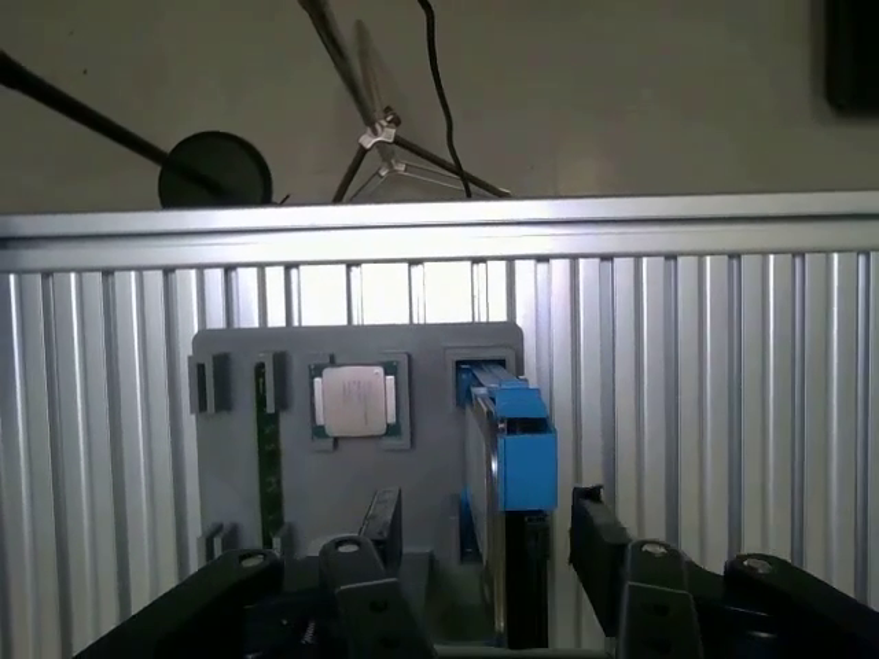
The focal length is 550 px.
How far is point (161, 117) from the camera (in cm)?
114.2
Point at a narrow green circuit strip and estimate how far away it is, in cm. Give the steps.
Location: (267, 419)
Endpoints: (264, 364), (273, 535)
Size in the image = √((273 - 264)² + (535 - 364)²) = 171 px
True size ≈ 10.5 cm
Depth = focal length × true size / size in the image = 550 × 10.5 / 171 = 33.8 cm
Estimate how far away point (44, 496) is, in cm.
34.4
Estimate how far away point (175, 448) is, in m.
0.343
